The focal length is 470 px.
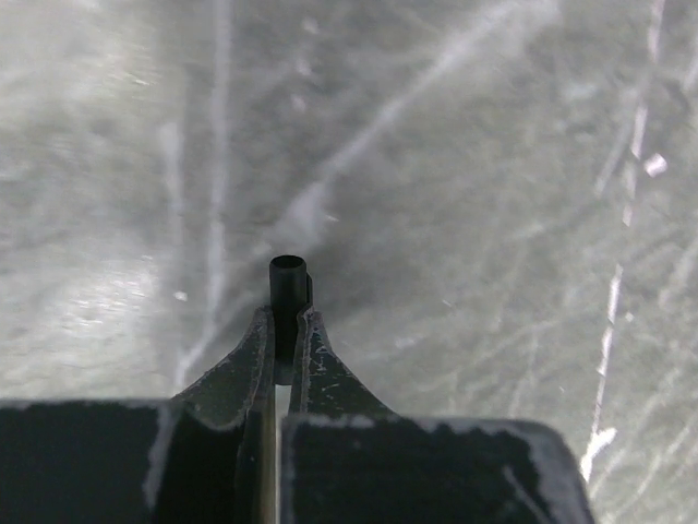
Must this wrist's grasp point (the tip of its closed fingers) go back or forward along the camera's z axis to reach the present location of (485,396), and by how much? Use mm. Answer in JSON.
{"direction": "forward", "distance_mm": 44}

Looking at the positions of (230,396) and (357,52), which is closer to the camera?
(230,396)

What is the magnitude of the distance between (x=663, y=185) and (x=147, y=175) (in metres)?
0.172

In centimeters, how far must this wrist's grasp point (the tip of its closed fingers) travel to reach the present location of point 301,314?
1.5

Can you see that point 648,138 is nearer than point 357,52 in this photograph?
No

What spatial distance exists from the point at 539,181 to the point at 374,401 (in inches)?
4.33

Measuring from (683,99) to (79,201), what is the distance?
0.190 m

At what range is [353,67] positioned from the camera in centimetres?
12.9

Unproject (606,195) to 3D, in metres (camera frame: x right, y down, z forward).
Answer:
(0.088, -0.023, 0.168)

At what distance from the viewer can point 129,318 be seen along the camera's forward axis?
14.0 cm

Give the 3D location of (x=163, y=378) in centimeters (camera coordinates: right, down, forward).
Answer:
(-6.2, 3.8, 15.1)

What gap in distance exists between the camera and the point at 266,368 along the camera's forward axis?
97 millimetres

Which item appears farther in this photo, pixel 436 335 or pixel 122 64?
pixel 436 335

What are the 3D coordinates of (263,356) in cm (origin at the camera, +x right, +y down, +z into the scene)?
(-1.9, 2.1, 10.2)

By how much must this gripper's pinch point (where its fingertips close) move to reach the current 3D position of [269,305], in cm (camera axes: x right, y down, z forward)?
(-0.8, -0.4, 0.2)

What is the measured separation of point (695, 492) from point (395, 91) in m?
0.269

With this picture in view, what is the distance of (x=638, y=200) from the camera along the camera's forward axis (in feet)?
0.566

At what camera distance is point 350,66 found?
129 mm

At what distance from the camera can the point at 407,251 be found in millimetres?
156

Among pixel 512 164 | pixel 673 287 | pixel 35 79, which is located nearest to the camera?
pixel 35 79

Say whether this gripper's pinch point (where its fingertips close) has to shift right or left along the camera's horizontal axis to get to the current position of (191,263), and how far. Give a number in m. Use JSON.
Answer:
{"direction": "left", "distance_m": 0.030}

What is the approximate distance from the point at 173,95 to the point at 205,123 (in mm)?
11

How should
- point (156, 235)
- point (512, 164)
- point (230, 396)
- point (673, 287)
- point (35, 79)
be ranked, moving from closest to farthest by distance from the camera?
point (230, 396) → point (35, 79) → point (156, 235) → point (512, 164) → point (673, 287)

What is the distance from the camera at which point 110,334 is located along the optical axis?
141 millimetres

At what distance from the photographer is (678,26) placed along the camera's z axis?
150 millimetres

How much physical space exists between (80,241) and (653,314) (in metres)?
0.212

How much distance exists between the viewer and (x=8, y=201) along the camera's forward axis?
0.119 meters
